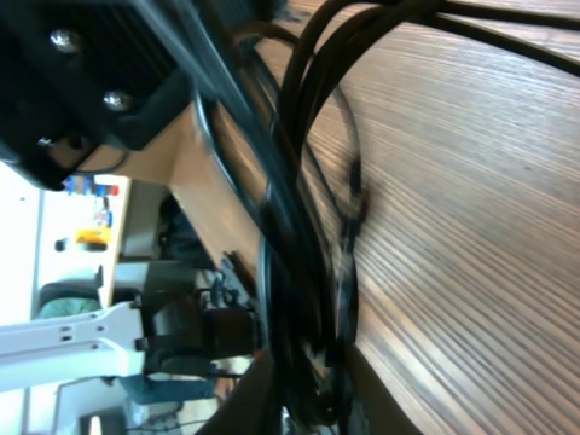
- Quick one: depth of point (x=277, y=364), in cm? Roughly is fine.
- 8 centimeters
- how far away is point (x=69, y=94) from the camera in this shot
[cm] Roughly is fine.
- 13 centimeters
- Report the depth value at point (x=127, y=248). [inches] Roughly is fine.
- 88 inches
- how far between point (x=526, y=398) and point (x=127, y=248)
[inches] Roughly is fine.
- 89 inches
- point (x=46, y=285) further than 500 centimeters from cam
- no
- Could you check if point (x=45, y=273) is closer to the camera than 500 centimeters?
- yes
